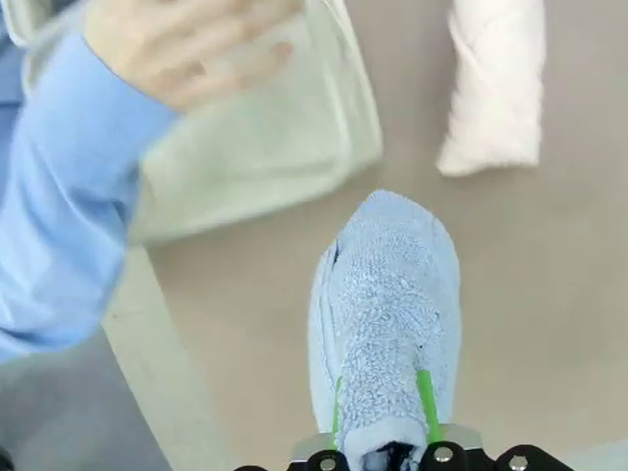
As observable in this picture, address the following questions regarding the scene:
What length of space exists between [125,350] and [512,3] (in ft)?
6.031

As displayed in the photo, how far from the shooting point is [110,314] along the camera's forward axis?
1754 millimetres

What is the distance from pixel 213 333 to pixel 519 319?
35.9cm

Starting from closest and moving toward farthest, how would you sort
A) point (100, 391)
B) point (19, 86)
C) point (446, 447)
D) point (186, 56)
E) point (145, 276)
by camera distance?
point (446, 447) → point (186, 56) → point (19, 86) → point (145, 276) → point (100, 391)

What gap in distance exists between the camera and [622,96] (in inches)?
15.05

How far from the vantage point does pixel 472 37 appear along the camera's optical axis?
0.345m

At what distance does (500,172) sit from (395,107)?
11.9 centimetres

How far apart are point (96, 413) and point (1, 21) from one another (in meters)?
1.962

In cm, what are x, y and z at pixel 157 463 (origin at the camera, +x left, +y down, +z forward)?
(74.1, 104.7, 196.8)

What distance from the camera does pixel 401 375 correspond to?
0.130 meters

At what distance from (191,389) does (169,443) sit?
1.251 feet

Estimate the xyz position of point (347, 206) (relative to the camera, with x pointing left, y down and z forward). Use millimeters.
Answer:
(-34, -30, 483)

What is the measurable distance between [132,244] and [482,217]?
33.1cm

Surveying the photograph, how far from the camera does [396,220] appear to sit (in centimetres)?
20.7

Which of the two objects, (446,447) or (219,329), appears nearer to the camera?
(446,447)

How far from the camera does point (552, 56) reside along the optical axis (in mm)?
392

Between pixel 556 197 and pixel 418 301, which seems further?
pixel 556 197

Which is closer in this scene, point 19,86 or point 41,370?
point 19,86

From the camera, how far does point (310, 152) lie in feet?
1.163

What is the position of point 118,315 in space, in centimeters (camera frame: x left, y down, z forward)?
(76.7, 30.3, 174.3)

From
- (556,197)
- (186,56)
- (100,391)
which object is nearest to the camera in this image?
(186,56)

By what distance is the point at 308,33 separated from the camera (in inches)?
13.01

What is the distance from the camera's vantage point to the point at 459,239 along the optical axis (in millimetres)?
464
